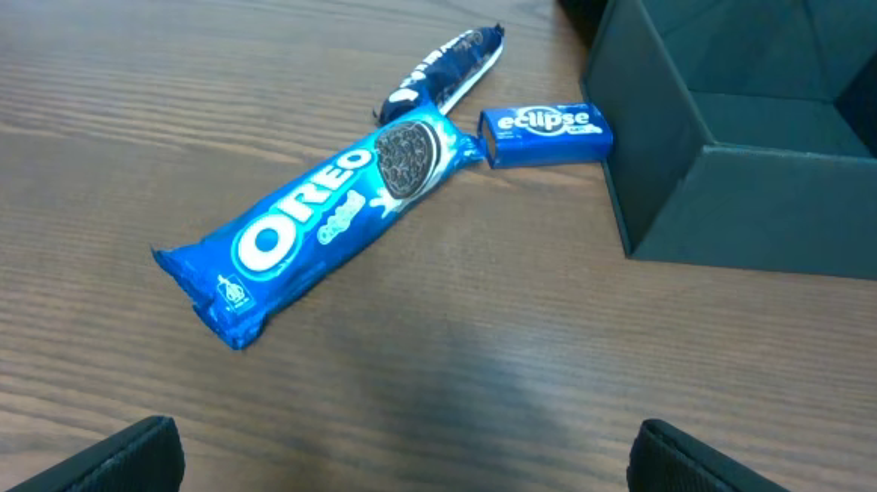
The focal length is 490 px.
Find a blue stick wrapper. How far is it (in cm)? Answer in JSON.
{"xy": [252, 266], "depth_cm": 21.4}
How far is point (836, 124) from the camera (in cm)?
35.7
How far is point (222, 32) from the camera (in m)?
0.403
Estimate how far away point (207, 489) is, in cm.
19.1
